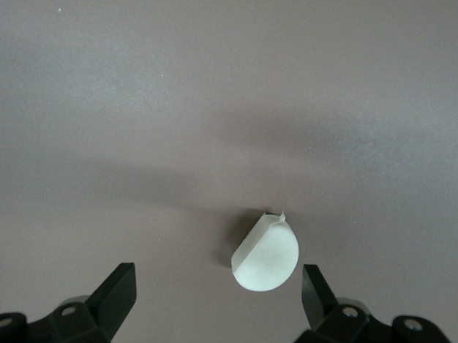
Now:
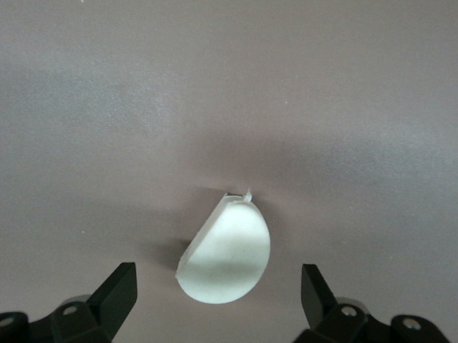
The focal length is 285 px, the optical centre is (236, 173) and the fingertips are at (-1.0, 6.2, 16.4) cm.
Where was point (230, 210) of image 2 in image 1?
[271, 230]
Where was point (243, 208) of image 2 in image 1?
[279, 228]
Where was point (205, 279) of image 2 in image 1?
[253, 275]
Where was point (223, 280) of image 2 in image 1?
[266, 276]
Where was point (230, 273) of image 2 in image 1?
[270, 271]
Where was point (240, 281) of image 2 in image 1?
[277, 277]
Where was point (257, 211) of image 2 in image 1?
[289, 229]
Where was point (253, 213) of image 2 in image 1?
[287, 231]
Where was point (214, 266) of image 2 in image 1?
[260, 267]
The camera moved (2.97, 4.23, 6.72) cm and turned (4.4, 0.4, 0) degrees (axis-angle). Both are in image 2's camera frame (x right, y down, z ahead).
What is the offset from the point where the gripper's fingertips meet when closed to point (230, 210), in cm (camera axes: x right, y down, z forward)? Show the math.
Same point in image 1: (271, 230)
Lens distortion: small
Corrected for the turn = (271, 230) rotated by (-4.4, -0.4, 0) degrees = (270, 253)
Disparity in y = 253 - 210 = 43 px
Pixels from centre = 253 - 173 = 80 px
Depth = (focal length · move down - pixels from centre · move ahead) / disparity = (285 · 4.23 - 80 · 6.72) / 43 = (1205.55 - 537.6) / 43 = 667.95 / 43 = 15.5 cm
Right of the camera = (x - centre x) · depth / focal length = (230 - 236) · 15.5 / 285 = -0.3 cm
Down from the camera = (y - centre y) · depth / focal length = (210 - 173) · 15.5 / 285 = 2.0 cm
From the fingertips = (right, down, depth) - fingertips = (-0.3, 2.0, 15.5) - (-1.0, 6.2, 16.4) = (0.7, -4.2, -0.9) cm
Between the fingers? no
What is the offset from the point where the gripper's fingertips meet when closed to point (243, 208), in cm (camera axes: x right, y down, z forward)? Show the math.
Same point in image 1: (279, 228)
Lens distortion: small
Corrected for the turn = (279, 228) rotated by (-4.4, -0.4, 0) degrees = (278, 251)
Disparity in y = 251 - 208 = 43 px
Pixels from centre = 251 - 173 = 78 px
Depth = (focal length · move down - pixels from centre · move ahead) / disparity = (285 · 4.23 - 78 · 6.72) / 43 = (1205.55 - 524.16) / 43 = 681.39 / 43 = 15.8 cm
Right of the camera = (x - centre x) · depth / focal length = (243 - 236) · 15.8 / 285 = 0.4 cm
Down from the camera = (y - centre y) · depth / focal length = (208 - 173) · 15.8 / 285 = 1.9 cm
From the fingertips = (right, down, depth) - fingertips = (0.4, 1.9, 15.8) - (-1.0, 6.2, 16.4) = (1.4, -4.3, -0.6) cm
Between the fingers? no
